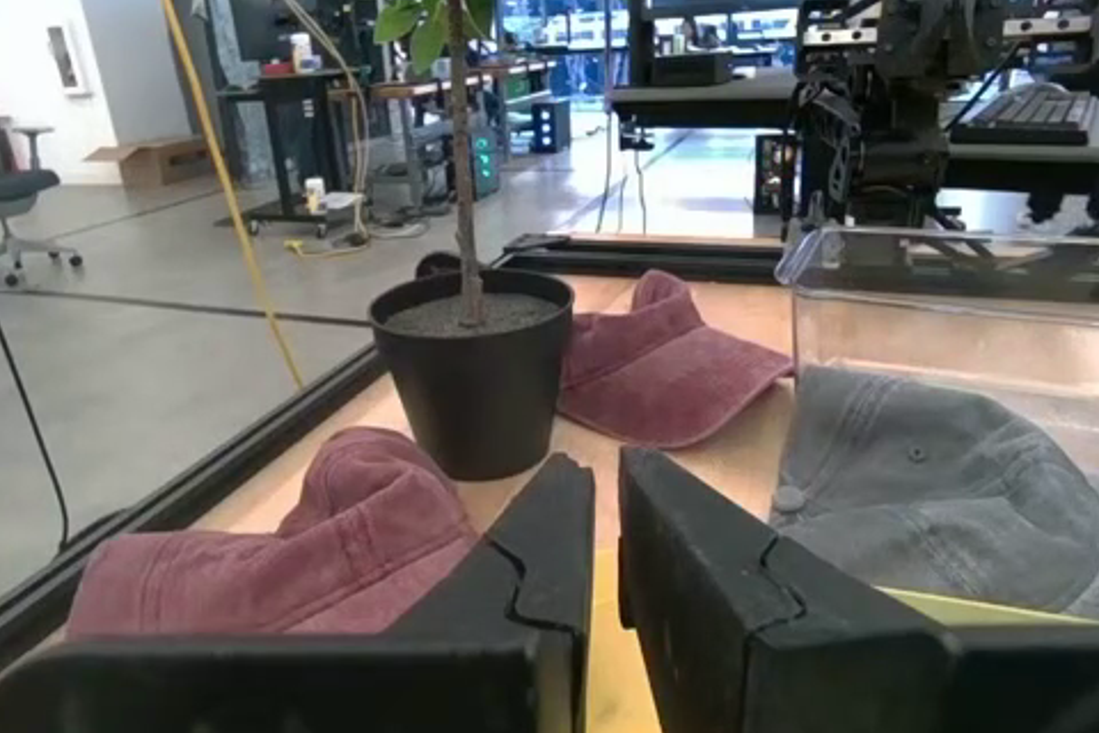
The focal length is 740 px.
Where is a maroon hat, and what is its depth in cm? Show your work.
Location: (662, 376)
Opposite edges: (616, 437), (700, 319)
Span in pixels = √((700 − 616)² + (437 − 319)²) = 145 px
Real span ≈ 9.8 cm
Depth = focal length × real span / span in pixels = 740 × 9.8 / 145 = 50.0 cm
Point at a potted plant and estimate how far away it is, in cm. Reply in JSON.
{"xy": [472, 326], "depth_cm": 43.1}
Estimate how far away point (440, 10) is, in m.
0.380
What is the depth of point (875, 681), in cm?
4.1
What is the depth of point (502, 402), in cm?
41.4
